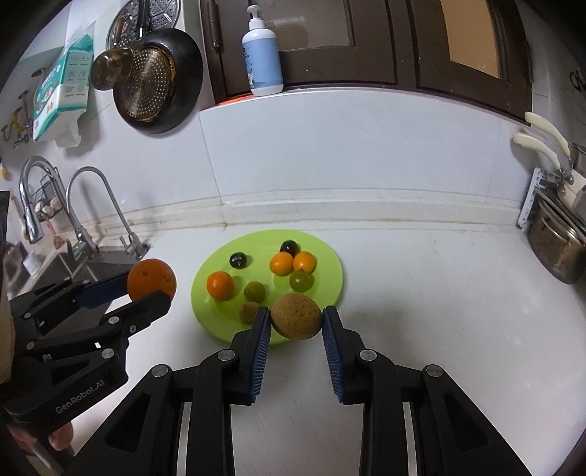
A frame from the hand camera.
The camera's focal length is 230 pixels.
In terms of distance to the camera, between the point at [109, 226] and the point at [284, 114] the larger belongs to the point at [109, 226].
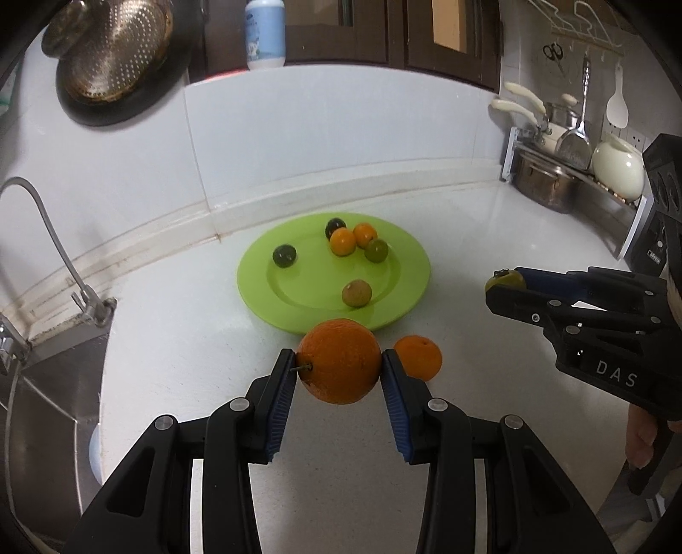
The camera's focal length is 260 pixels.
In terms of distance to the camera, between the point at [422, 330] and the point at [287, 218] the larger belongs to the point at [287, 218].
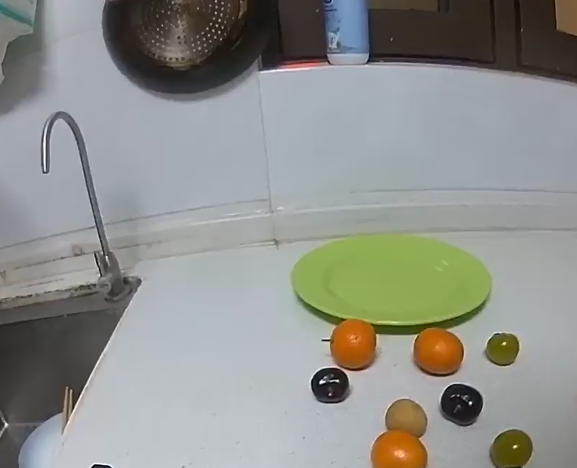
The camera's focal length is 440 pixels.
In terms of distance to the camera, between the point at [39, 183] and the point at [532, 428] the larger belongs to the point at [39, 183].
